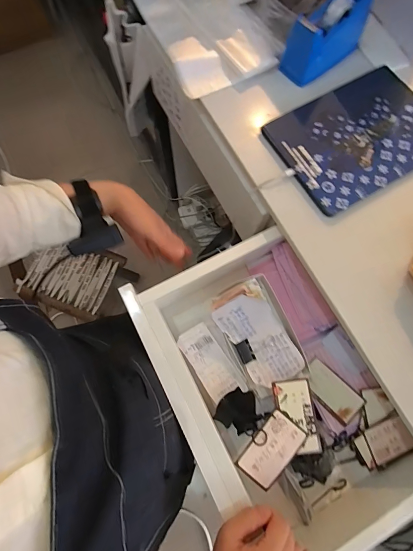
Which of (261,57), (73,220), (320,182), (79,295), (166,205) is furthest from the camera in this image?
(166,205)

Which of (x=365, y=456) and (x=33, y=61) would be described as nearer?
(x=365, y=456)

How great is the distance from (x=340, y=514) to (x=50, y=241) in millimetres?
508

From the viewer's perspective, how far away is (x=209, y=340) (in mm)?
501

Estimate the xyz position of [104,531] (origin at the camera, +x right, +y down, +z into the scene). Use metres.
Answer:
(-0.061, 0.152, 0.207)

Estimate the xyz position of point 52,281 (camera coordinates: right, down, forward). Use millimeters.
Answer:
(-504, 17, 1075)

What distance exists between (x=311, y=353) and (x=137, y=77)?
68.0cm

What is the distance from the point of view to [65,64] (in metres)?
1.63

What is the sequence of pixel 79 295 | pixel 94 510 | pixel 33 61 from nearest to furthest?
pixel 94 510
pixel 79 295
pixel 33 61

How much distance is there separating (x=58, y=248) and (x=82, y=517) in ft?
3.29

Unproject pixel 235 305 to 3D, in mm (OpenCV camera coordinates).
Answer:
(40, 40, 459)

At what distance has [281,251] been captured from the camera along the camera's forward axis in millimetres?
516

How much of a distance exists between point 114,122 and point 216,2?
3.780ft

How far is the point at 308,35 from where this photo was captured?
0.44 meters

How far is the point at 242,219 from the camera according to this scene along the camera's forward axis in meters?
0.75

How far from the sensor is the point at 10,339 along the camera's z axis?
0.23m

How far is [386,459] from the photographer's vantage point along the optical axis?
47.3cm

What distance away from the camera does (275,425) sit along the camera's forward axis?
1.424 feet

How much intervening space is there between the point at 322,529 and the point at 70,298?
89.8 cm

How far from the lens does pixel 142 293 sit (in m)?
0.45

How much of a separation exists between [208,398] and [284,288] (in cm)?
20.3

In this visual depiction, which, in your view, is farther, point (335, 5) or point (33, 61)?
point (33, 61)
